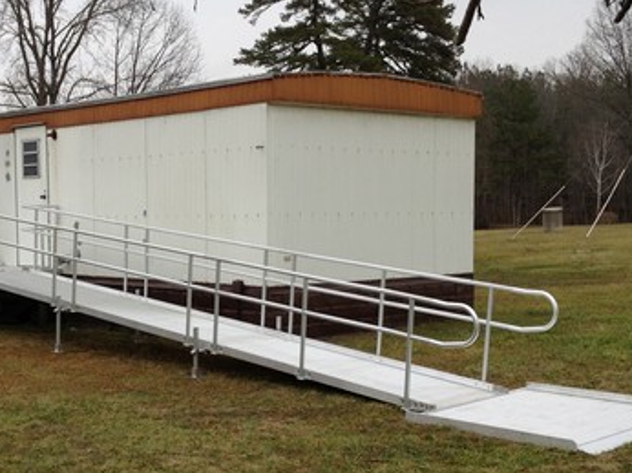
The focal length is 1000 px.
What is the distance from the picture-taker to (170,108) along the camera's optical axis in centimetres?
1146

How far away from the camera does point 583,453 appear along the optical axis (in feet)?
20.5

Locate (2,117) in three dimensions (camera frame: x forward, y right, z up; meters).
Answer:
(13.33, -4.25, 1.61)

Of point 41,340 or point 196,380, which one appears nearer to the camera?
point 196,380

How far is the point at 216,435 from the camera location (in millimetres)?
6814

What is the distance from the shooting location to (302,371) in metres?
8.25

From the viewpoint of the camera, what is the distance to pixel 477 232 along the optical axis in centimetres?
3753

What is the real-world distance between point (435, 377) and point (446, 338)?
2.95 metres

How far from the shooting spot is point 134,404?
778cm

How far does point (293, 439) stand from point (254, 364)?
2.41m

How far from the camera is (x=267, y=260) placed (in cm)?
1077

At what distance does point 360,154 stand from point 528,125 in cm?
3902

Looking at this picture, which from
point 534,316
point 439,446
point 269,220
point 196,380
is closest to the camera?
point 439,446

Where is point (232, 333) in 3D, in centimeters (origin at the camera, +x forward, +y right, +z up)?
(961, -81, -94)

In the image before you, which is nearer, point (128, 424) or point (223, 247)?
point (128, 424)

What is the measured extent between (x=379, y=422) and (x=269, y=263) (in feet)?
12.5

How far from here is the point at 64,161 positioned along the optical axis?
12.6 metres

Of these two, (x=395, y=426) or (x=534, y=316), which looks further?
(x=534, y=316)

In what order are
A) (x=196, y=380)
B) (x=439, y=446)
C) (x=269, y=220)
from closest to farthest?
(x=439, y=446) < (x=196, y=380) < (x=269, y=220)

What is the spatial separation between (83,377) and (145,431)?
2.32 m

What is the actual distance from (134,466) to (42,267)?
6.73 meters

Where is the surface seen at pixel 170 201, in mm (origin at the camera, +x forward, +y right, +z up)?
(11482, -1682, 402)

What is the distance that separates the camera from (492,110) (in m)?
49.9
